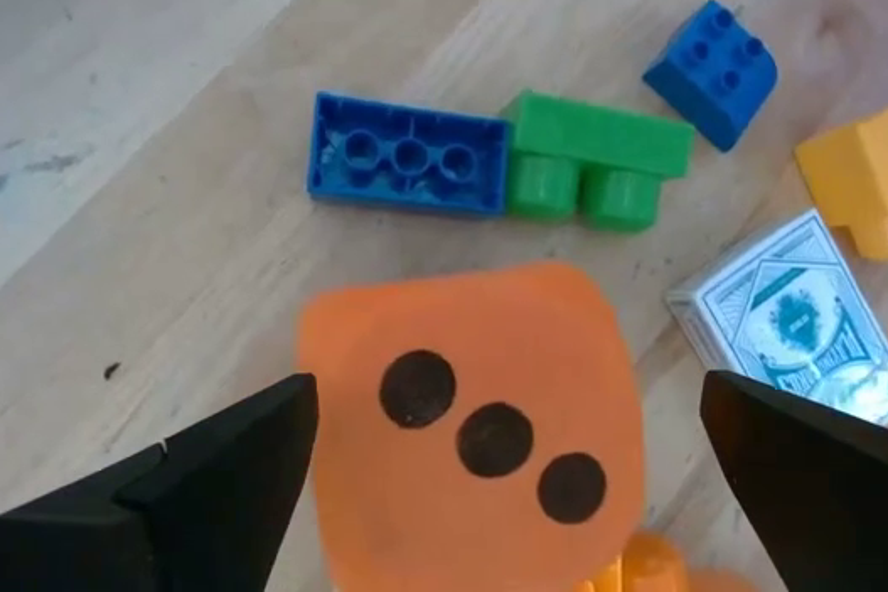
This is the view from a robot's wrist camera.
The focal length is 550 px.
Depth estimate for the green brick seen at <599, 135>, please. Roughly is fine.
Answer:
18cm.
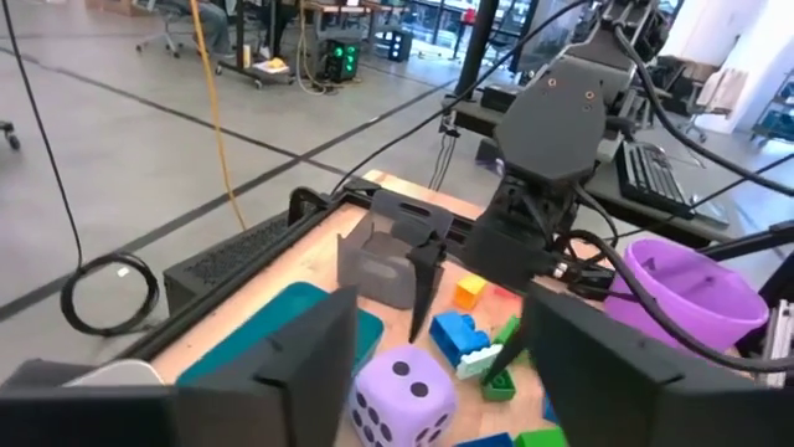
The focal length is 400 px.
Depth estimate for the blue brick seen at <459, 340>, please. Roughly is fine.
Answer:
49cm.
